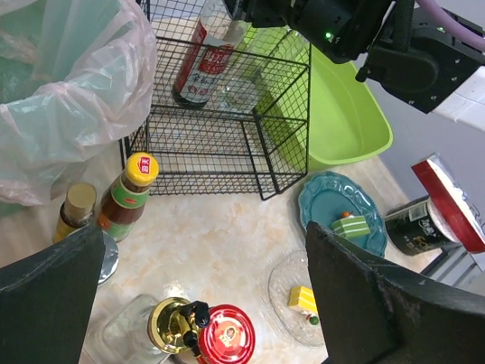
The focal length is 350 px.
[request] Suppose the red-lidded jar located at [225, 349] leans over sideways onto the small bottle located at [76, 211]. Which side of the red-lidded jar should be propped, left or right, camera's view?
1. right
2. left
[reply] 2. left
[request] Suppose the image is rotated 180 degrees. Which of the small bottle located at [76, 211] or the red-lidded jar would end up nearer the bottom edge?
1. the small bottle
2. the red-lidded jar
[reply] 1. the small bottle
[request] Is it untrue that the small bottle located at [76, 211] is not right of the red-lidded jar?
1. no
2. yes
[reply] 1. no
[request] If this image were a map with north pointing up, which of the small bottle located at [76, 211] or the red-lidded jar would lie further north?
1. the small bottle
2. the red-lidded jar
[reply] 1. the small bottle
